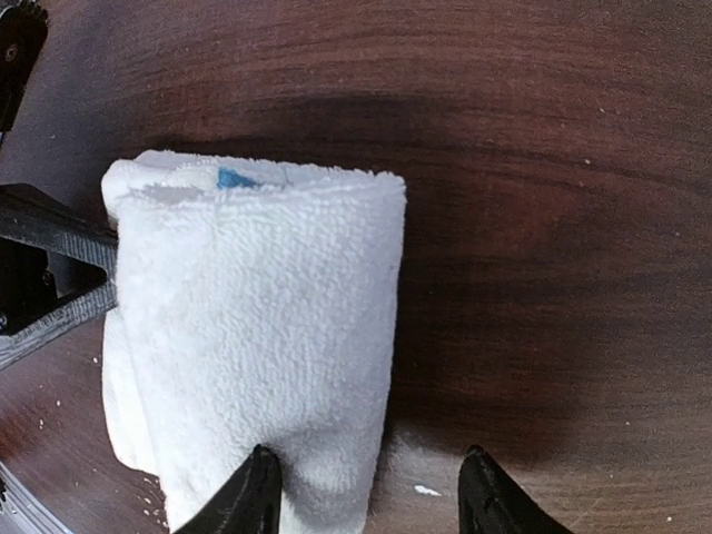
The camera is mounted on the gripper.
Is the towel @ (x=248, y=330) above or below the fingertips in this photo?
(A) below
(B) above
(B)
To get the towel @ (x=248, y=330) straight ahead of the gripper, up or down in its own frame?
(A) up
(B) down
(A)
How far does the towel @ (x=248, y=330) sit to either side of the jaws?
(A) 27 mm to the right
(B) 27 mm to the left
(B)
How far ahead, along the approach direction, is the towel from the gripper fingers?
7 mm
